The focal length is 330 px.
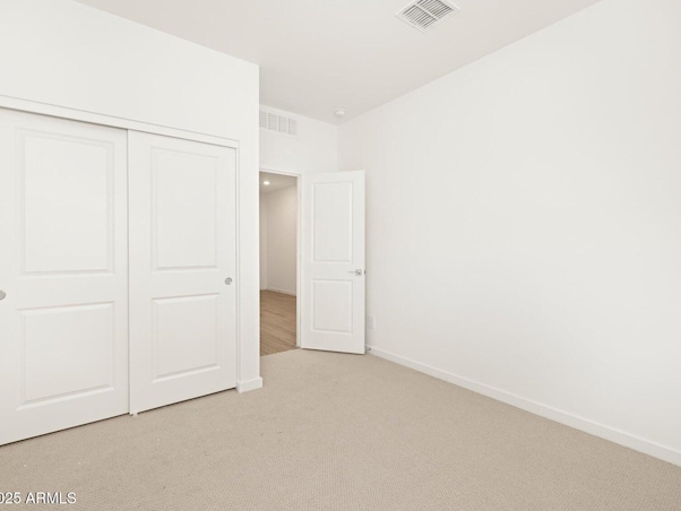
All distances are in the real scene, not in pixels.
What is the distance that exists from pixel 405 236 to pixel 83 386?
2.97 meters

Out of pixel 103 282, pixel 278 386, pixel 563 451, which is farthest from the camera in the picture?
pixel 278 386

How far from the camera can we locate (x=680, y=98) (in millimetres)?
1844

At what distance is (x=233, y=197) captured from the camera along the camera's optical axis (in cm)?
286

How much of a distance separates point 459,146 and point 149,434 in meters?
3.29

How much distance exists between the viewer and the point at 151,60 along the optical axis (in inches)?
96.7

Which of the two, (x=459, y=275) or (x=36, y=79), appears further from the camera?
(x=459, y=275)

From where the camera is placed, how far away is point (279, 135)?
12.9 feet

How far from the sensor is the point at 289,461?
1.92m

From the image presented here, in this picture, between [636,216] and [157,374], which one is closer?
[636,216]

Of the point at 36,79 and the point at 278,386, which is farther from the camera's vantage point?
the point at 278,386

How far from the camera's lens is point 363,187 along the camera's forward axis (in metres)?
3.83

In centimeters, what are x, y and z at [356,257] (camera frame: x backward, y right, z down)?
(-387, 20, 2)

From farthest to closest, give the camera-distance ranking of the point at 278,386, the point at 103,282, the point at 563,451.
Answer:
the point at 278,386 > the point at 103,282 > the point at 563,451

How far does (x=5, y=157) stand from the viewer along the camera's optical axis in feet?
6.72

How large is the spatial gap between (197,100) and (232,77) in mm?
389

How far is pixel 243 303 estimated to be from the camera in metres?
2.91

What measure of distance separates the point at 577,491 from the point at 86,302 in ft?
10.3

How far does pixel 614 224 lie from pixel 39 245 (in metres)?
3.70

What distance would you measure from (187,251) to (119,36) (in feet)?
5.17

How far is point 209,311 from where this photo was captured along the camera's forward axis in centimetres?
278

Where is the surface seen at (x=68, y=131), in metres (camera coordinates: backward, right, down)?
(-2.24, -1.81, -0.83)

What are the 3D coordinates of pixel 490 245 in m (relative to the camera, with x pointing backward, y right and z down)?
(-2.79, 1.28, -0.08)
